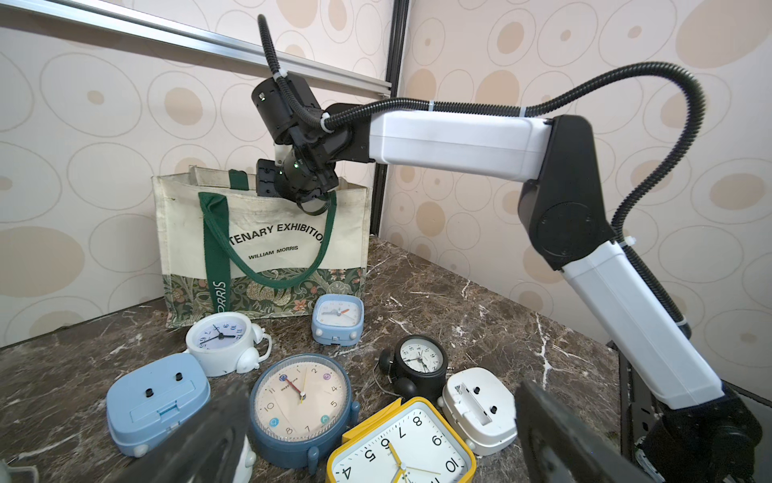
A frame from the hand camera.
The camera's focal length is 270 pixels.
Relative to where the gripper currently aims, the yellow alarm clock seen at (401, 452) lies 2.1 centimeters to the right and 24.7 centimeters down.
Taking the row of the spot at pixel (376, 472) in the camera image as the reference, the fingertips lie above it.
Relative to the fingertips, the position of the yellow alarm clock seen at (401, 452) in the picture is lower.
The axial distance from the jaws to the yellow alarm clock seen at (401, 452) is 10.8 centimeters.
